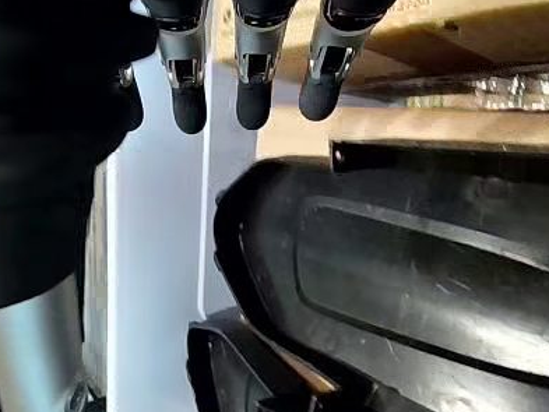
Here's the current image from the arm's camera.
### Estimate, in the real 3D scene, the distance from the spot at 10,386 to the spot at 331,98. Use metres. Reply in plain English.
Somewhere around 0.127 m.

### Estimate, in the real 3D scene, the distance from the spot at 421,39 to the spot at 48,218. Use metres. Reply in plain English.
Somewhere around 0.183 m.

### Estimate, in the real 3D scene, the distance from the spot at 372,221 to the spot at 390,247. Use metres. Reply in plain English.
Somewhere around 0.018 m.

### Determine whether the spot at 390,247 or the spot at 331,98 is closer to the camera. Reply in plain English.
It's the spot at 331,98.

### Compute the depth of the spot at 372,221 in camera coordinates. Use metres. Reply in plain English.
About 0.263 m.

### Give me the depth of the spot at 534,27. Use metres. Reply in plain English.
Its depth is about 0.174 m.

